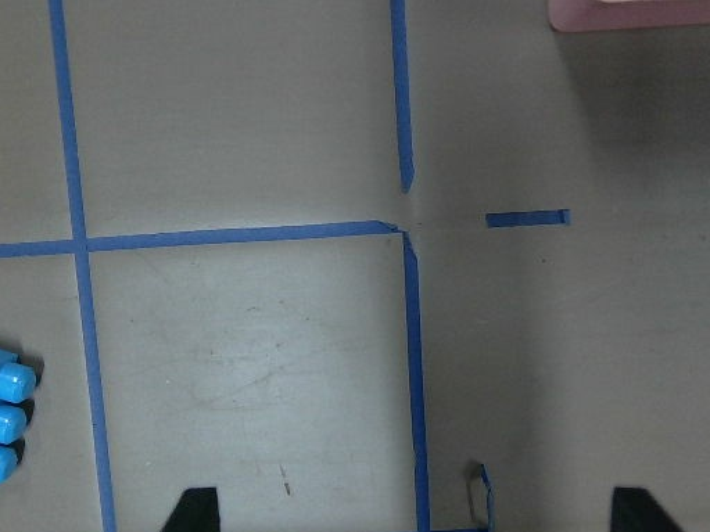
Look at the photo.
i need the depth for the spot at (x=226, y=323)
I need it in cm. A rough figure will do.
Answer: About 48 centimetres from the camera.
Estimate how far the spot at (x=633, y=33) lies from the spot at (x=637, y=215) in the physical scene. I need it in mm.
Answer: It comes to 127 millimetres.
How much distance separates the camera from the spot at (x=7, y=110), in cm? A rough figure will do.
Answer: The depth is 47 centimetres.
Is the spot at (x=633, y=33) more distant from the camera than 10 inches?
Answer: Yes.
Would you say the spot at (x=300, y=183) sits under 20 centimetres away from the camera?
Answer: No.
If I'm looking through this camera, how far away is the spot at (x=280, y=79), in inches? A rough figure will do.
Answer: Approximately 18 inches.
